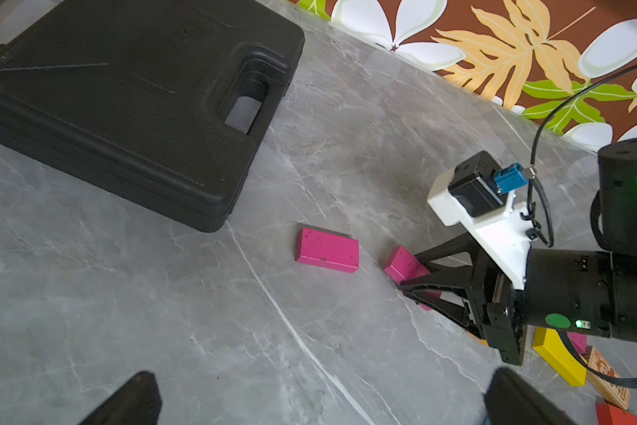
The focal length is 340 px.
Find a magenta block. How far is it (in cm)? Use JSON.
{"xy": [329, 250], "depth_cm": 31.9}
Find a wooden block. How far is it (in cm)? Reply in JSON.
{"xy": [549, 346], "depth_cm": 37.2}
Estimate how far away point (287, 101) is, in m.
0.40
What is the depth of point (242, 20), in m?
0.34
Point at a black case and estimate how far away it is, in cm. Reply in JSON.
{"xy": [108, 94], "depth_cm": 24.8}
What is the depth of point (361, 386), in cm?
29.0
